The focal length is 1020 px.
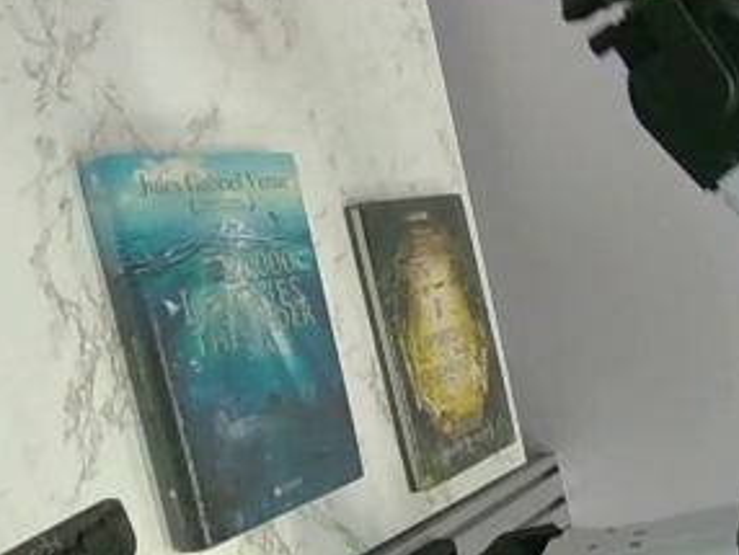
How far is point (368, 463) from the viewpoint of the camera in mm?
709

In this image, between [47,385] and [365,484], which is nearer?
[47,385]

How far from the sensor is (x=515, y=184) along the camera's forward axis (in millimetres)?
922

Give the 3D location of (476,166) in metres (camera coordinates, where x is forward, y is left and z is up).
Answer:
(0.941, -0.100, 0.101)

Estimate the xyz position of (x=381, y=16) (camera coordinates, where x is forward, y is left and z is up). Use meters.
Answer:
(0.844, -0.011, 0.209)

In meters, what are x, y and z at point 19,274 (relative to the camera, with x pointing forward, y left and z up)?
(0.519, 0.174, 0.000)

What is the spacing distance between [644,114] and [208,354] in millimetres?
284

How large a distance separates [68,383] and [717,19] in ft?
1.16

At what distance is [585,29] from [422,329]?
11.85 inches

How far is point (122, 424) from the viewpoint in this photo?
547 millimetres

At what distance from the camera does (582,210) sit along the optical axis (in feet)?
2.92

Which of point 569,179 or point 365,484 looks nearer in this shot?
point 365,484

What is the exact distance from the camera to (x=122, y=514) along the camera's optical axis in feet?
0.46

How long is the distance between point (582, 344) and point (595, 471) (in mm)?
119

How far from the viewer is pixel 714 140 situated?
0.40 metres

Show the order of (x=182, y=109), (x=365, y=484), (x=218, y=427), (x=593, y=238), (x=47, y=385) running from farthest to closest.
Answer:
(x=593, y=238) → (x=365, y=484) → (x=182, y=109) → (x=218, y=427) → (x=47, y=385)

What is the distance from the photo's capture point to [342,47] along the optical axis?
31.08 inches

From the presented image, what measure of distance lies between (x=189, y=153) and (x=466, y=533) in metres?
0.38

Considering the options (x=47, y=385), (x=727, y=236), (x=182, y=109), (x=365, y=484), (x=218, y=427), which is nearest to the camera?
(x=47, y=385)

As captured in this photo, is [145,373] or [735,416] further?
[735,416]

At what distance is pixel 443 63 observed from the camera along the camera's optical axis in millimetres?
942

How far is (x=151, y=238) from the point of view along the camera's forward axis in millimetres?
558

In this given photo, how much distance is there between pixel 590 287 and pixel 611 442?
14.3cm
